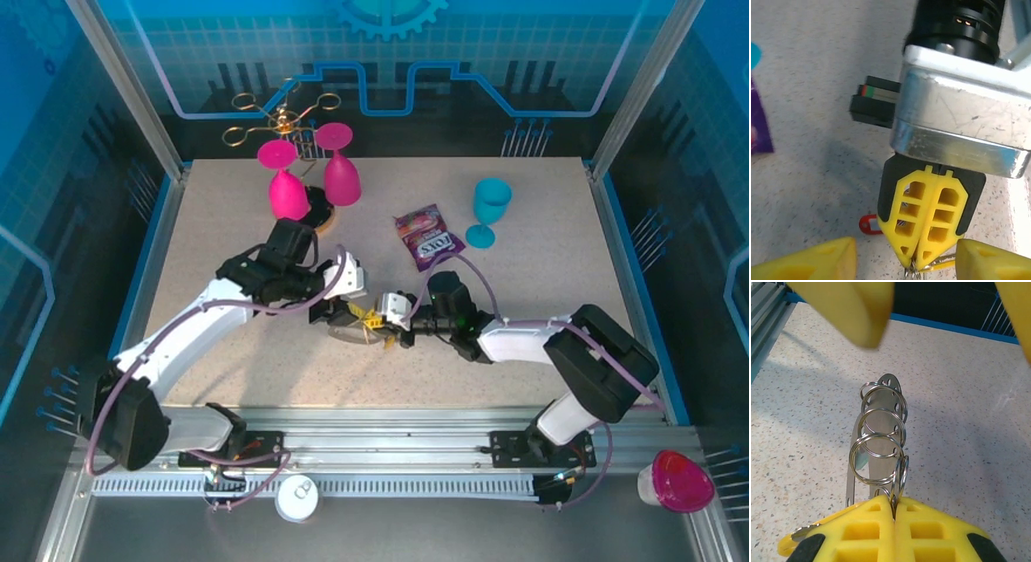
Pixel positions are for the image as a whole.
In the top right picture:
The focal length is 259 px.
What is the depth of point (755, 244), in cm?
27.9
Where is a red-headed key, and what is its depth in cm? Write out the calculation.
Location: (866, 224)
Edges: (865, 215), (872, 234)
Apparent size = sqrt((872 - 865)**2 + (234 - 215)**2) = 20 px
Actual size ~ 2.2 cm
Depth = focal length * actual size / apparent size = 259 * 2.2 / 20 = 28.5 cm
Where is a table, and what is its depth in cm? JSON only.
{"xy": [810, 185], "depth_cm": 30.3}
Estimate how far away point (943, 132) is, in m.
0.070
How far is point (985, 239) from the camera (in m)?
0.266
